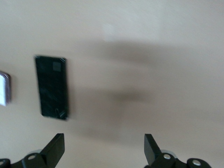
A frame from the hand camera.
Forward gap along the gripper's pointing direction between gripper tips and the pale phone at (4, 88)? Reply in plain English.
17.7 centimetres from the fingertips.
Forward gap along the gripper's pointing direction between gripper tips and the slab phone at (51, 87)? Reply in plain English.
16.3 centimetres from the fingertips.
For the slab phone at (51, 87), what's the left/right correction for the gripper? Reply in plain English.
Roughly 13.6 centimetres to the left for the slab phone at (51, 87).
